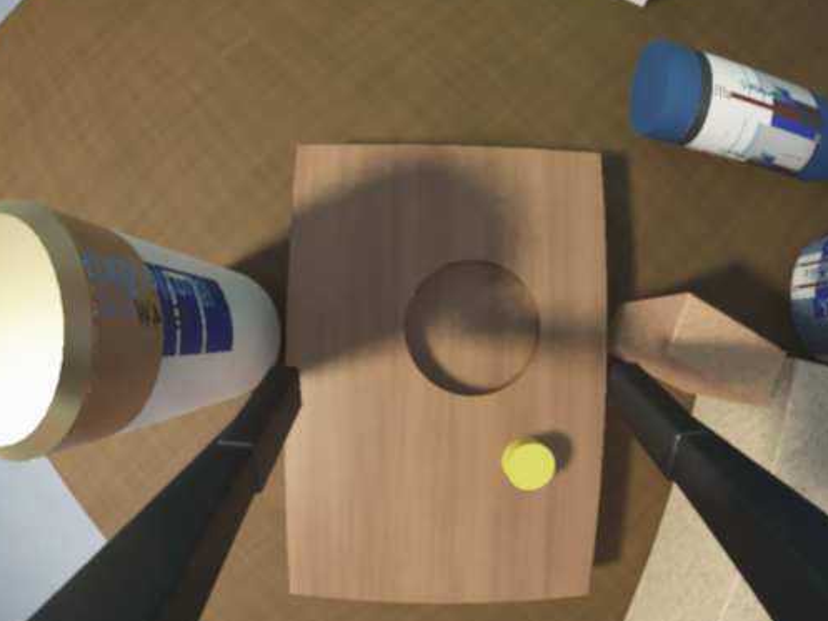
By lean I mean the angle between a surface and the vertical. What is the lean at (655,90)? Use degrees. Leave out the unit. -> 0
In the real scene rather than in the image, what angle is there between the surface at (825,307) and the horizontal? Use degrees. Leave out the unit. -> 90
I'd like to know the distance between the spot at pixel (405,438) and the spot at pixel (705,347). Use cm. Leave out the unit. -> 11
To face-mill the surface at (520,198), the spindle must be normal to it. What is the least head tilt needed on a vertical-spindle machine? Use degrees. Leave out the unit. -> 0
